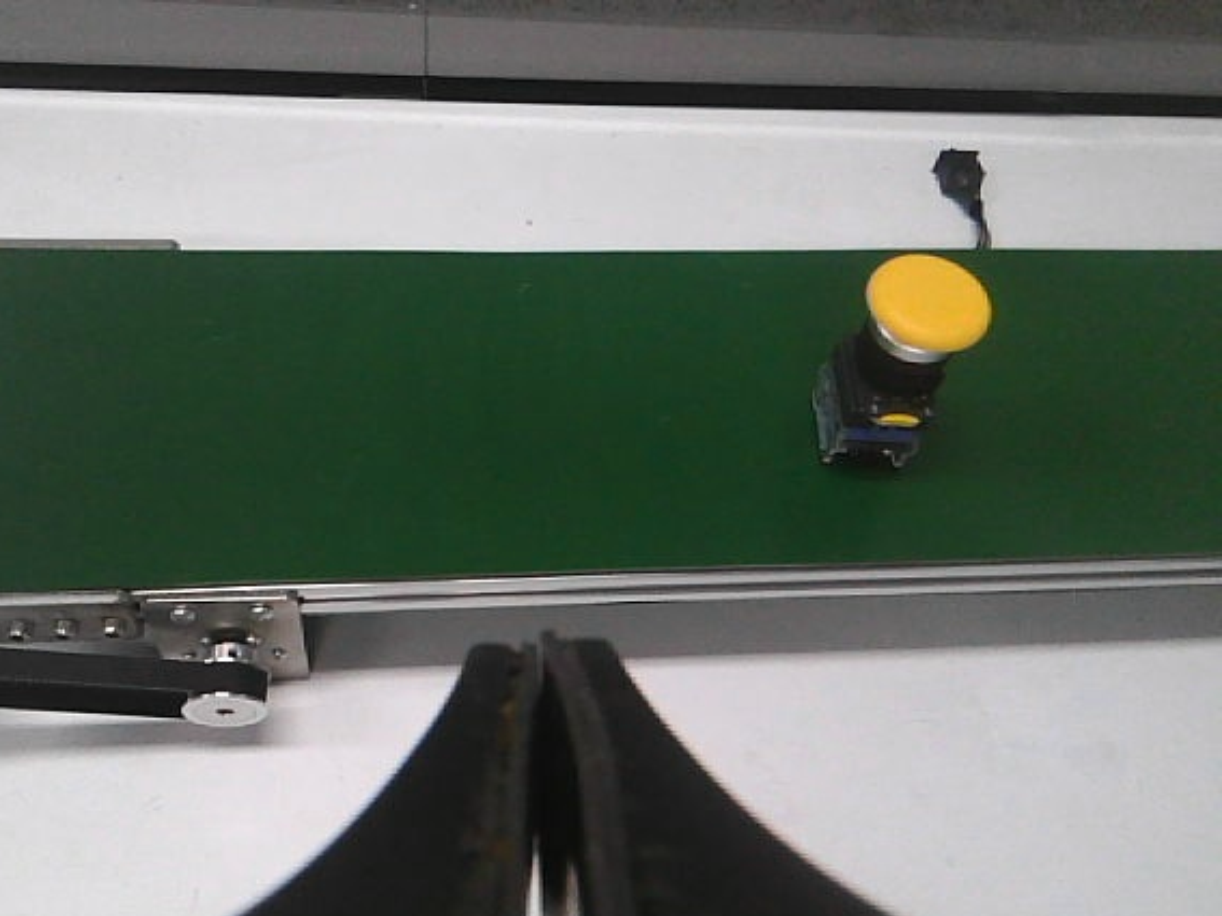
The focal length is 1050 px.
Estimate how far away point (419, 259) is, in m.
0.422
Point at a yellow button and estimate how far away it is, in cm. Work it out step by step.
Pixel: (927, 300)
Edges: (867, 303), (990, 303)
Apparent size = 990 - 867 = 123 px
Physical size ≈ 3.7 cm
Depth = focal length · physical size / apparent size = 1050 · 3.7 / 123 = 31.6 cm
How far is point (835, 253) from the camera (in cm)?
43.8
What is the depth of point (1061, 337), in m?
0.422
